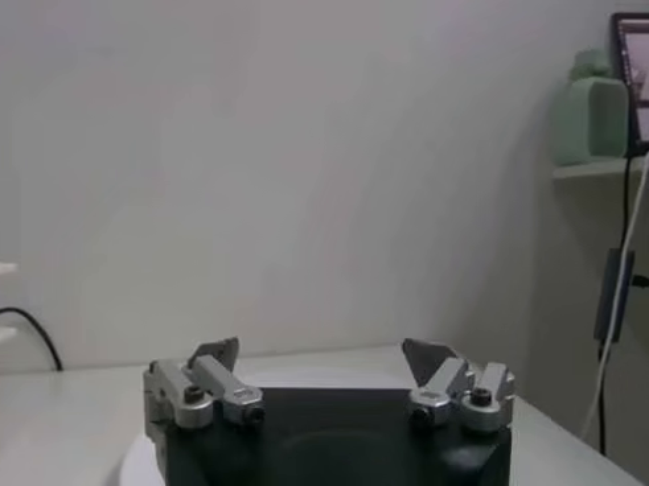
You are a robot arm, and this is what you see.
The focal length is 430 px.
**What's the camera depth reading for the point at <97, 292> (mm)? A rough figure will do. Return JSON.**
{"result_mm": 626}

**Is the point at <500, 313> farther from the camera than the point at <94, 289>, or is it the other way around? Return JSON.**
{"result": "point at <500, 313>"}

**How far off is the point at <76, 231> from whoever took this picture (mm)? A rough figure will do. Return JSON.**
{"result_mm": 614}

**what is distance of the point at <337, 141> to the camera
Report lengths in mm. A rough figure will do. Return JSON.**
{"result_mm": 686}

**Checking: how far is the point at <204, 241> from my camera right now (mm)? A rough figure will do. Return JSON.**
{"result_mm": 653}

